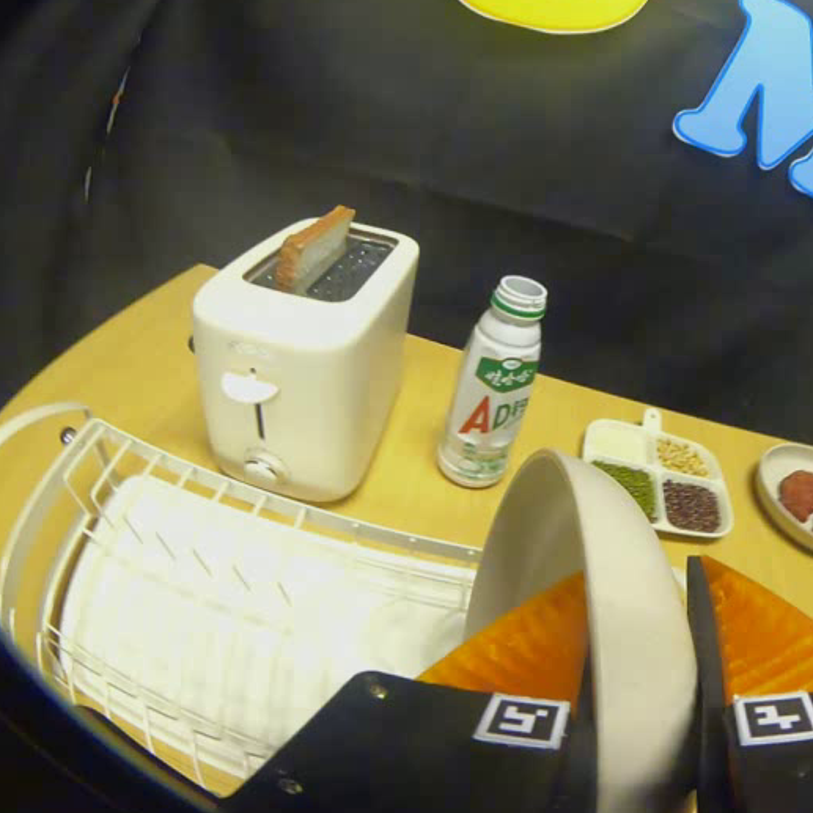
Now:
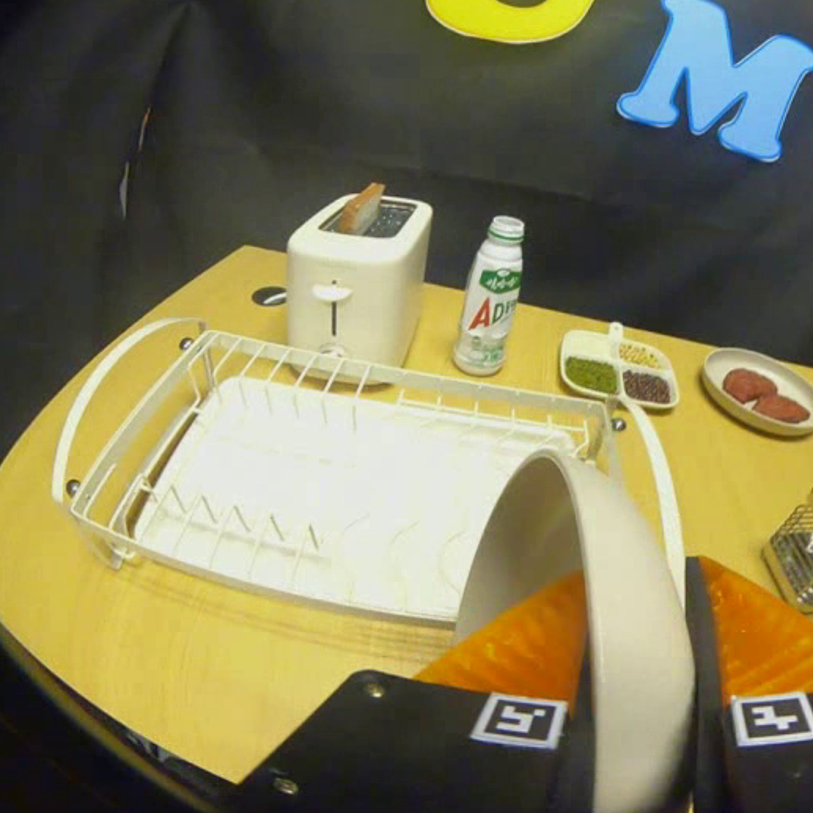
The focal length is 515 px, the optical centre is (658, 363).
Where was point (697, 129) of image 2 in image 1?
[766, 163]
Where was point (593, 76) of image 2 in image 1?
[648, 84]
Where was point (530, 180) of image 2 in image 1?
[558, 211]
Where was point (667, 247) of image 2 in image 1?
[716, 305]
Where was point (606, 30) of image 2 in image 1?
[668, 29]
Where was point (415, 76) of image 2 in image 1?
[425, 67]
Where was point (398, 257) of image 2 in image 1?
[349, 338]
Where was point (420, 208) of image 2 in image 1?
[402, 246]
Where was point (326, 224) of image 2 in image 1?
[256, 270]
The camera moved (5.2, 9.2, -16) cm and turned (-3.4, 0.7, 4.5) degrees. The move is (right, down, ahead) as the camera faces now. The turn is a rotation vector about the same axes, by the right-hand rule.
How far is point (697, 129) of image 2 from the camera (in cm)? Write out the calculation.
Match in image 1: (766, 163)
Lens distortion: too large to triangulate
Estimated depth ≈ 82.4 cm
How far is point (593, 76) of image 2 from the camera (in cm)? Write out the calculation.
Match in image 1: (648, 84)
Lens distortion: too large to triangulate
Estimated depth ≈ 72.1 cm
